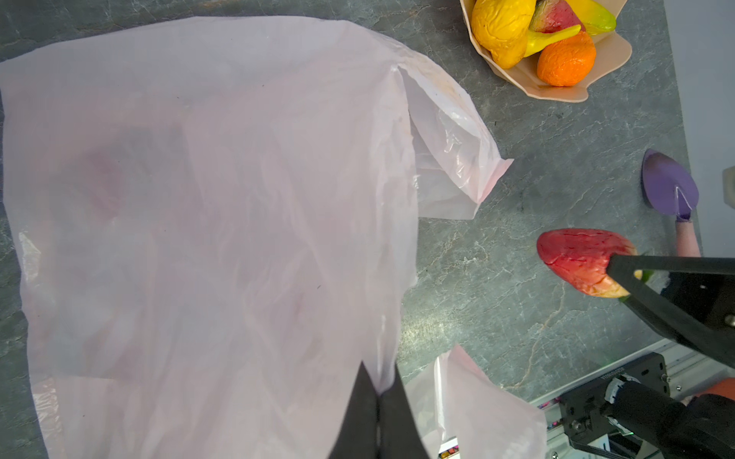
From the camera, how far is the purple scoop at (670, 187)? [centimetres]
Around 40.5 centimetres.
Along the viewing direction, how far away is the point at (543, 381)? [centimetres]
36.0 centimetres.
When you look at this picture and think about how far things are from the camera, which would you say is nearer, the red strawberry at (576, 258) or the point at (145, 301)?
The red strawberry at (576, 258) is closer.
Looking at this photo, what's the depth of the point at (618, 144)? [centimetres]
40.7 centimetres, roughly.
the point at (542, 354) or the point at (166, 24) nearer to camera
The point at (166, 24), I think.
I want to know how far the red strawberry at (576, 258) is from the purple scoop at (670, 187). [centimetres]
About 37.3 centimetres apart.
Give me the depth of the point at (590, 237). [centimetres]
About 21.2 centimetres from the camera.
